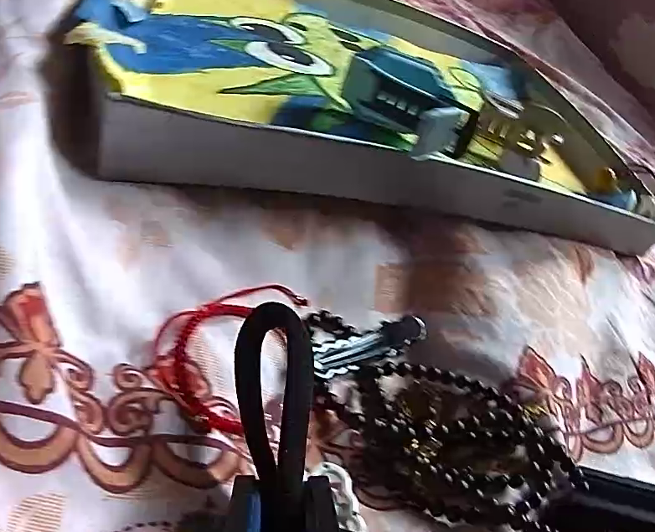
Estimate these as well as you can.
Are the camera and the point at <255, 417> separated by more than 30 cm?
No

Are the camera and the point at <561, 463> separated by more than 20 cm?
No

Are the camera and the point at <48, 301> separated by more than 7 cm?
Yes

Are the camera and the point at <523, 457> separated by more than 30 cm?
No

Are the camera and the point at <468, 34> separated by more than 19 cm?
Yes

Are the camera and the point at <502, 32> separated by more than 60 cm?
Yes

